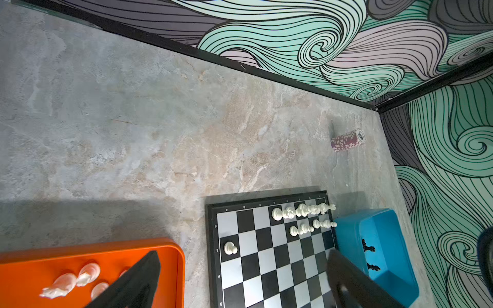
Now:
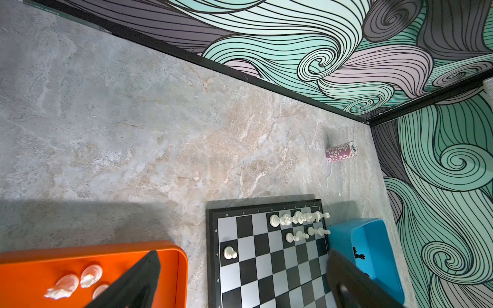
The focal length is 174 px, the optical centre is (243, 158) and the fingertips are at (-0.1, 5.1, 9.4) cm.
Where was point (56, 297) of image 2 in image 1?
[52, 296]
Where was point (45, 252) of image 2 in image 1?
[43, 251]
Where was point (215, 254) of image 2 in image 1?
[215, 250]
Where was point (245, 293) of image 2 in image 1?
[247, 288]
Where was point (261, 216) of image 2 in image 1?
[263, 209]
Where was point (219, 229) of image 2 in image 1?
[218, 224]
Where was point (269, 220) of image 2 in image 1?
[271, 213]
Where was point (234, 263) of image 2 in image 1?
[235, 258]
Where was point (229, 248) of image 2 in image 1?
[230, 244]
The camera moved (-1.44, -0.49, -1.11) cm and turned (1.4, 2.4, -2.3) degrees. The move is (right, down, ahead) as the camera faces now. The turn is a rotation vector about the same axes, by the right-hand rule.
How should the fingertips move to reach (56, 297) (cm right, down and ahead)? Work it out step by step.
Match in image 1: (52, 296)
Lens distortion: small
Corrected for the turn = (52, 296) rotated by (-1.4, -2.4, 2.3) degrees = (25, 302)
Shift in x = 25 − 56 = -31 px
Pixels from centre = 25 − 243 = -218 px
Depth = (focal length × move right − pixels from centre × move ahead) / shift = (174 × (-1.44) − (-218) × (-1.11)) / (-31) = (-250.56 − 241.98) / (-31) = -492.54 / (-31) = 15.9 cm
Right of the camera ≈ -17.2 cm
Down from the camera ≈ 12.0 cm
From the fingertips = (right, down, depth) − fingertips = (-17.2, 12.0, 15.9) − (-0.1, 5.1, 9.4) = (-17.1, 6.9, 6.5) cm
Would closing now pinch that exact spot? no
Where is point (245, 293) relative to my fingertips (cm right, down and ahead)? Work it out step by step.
Match in image 1: (247, 288)
Lens distortion: small, but non-square pixels can throw off triangulation
Depth ≈ 26.7 cm
Right of the camera ≈ 0.3 cm
Down from the camera ≈ 19.4 cm
From the fingertips = (right, down, depth) − fingertips = (0.3, 19.4, 26.7) − (-0.1, 5.1, 9.4) = (0.4, 14.3, 17.3) cm
Would closing now pinch that exact spot? no
